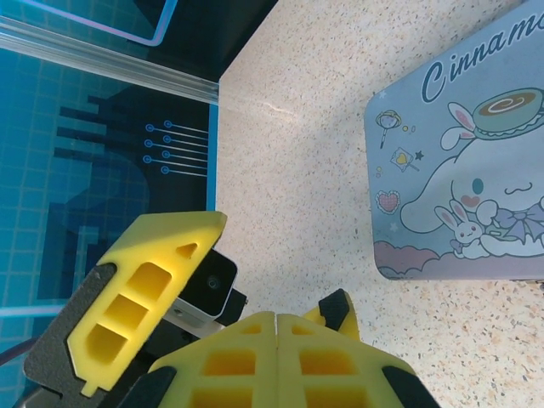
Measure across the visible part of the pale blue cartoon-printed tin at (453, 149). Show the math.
Actual size ≈ 12.8 cm
Edge pixels: (453, 48), (453, 278)
Size in pixels = 278 - 48 = 230 px
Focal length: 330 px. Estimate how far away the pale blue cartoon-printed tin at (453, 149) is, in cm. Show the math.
Distance = focal length * actual size / size in pixels = 330 * 12.8 / 230 = 18.4 cm
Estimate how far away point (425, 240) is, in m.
0.189
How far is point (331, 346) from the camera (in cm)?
7.1
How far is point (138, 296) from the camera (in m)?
0.101
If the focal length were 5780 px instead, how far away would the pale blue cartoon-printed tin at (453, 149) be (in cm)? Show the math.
Distance = focal length * actual size / size in pixels = 5780 * 12.8 / 230 = 321.7 cm
